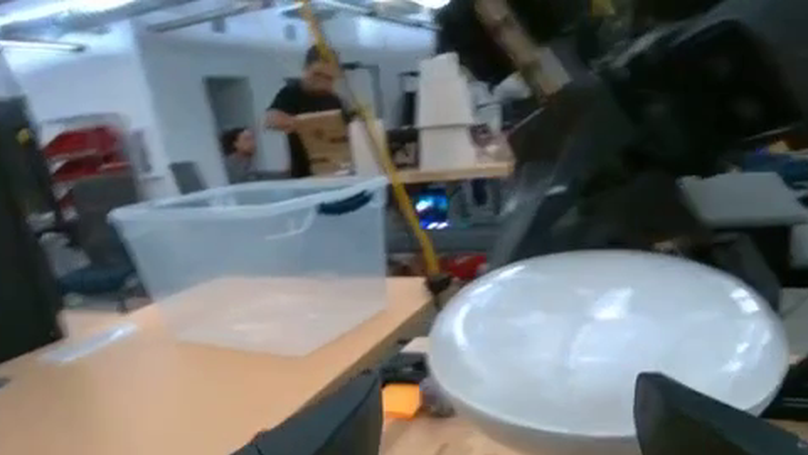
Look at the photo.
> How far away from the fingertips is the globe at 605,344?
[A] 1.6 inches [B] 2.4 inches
[A]
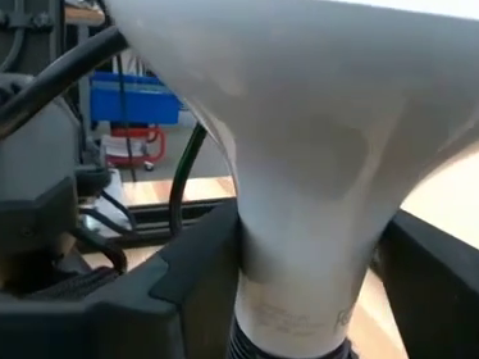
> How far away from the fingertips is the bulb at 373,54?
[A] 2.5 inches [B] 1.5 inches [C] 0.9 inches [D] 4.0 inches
[A]
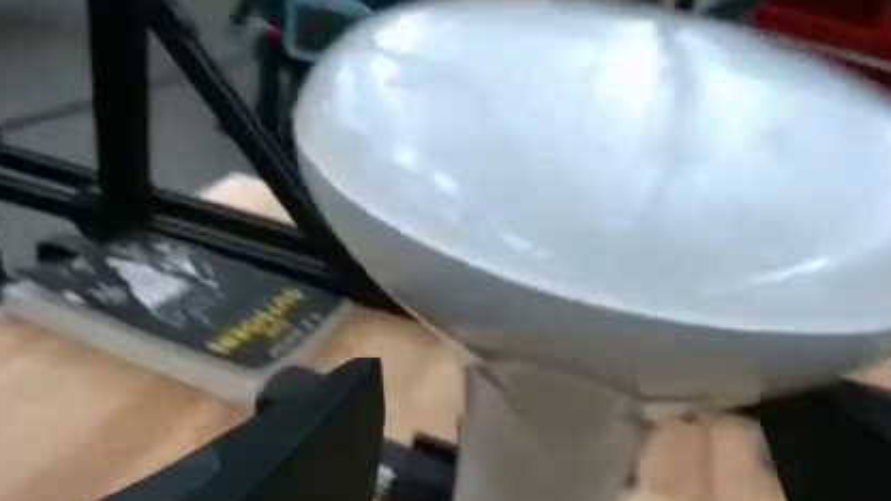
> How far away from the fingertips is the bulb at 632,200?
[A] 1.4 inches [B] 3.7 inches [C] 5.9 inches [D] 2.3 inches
[A]
